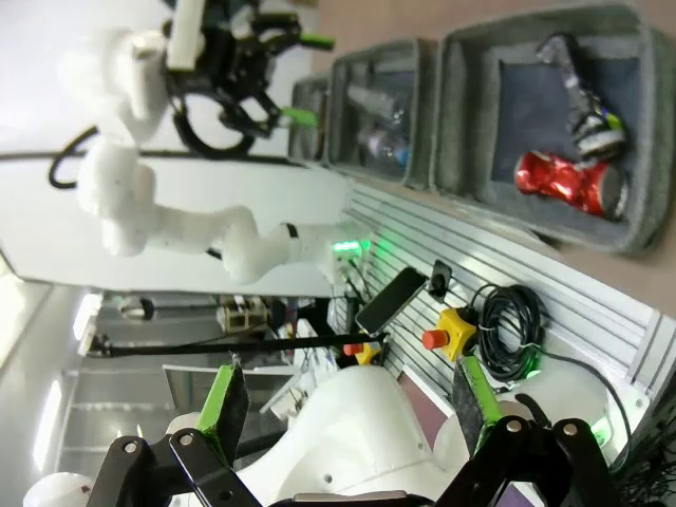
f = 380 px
Q1. How much more remote from the camera is pixel (x=145, y=358) than pixel (x=594, y=145)? Tell me briefly.
A1. About 137.6 inches further away.

Q2. How much more remote from the camera is pixel (x=455, y=168) than pixel (x=625, y=83)? Tell me briefly.
A2. About 7.8 inches further away.

Q3. How much more remote from the camera is pixel (x=58, y=398) than pixel (x=325, y=273)? Tell me briefly.
A3. About 64.8 inches further away.

